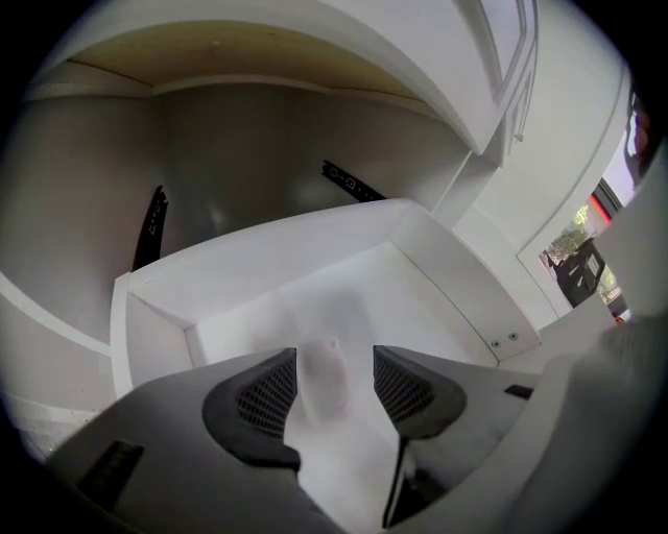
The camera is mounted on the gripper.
Point to the drawer, then give the depth in centimeters. Don't guess: give can't see it if it isn't shown.
Answer: x=439, y=304, 20.8 centimeters
How far away from the viewer does the point at x=359, y=193 sit? Reply in plain English.
Answer: The depth is 31.2 centimeters.
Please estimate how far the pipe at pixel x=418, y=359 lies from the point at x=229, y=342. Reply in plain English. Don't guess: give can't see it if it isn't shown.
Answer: can't see it
How far is the point at x=278, y=273 from me, looking through this camera? Reply in plain English.
Answer: It's about 16.9 centimeters away.
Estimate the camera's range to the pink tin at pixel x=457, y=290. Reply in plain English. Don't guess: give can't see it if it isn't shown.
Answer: can't see it
